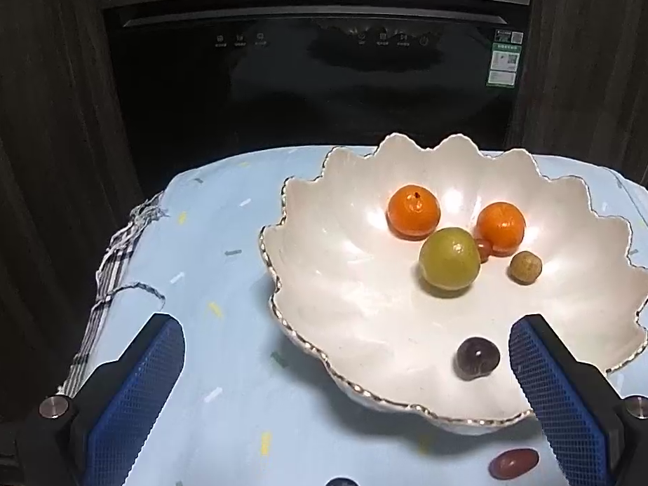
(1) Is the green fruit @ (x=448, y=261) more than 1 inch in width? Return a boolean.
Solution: true
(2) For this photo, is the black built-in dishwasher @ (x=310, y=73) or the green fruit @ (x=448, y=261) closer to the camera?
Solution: the green fruit
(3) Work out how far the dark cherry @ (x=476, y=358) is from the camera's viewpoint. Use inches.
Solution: ~9.9 inches
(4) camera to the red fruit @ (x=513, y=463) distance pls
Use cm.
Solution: ~20.3 centimeters
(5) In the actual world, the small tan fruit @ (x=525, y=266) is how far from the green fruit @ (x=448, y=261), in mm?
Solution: ~73 millimeters
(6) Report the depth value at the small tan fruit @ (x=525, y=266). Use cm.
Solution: ~32.1 centimeters
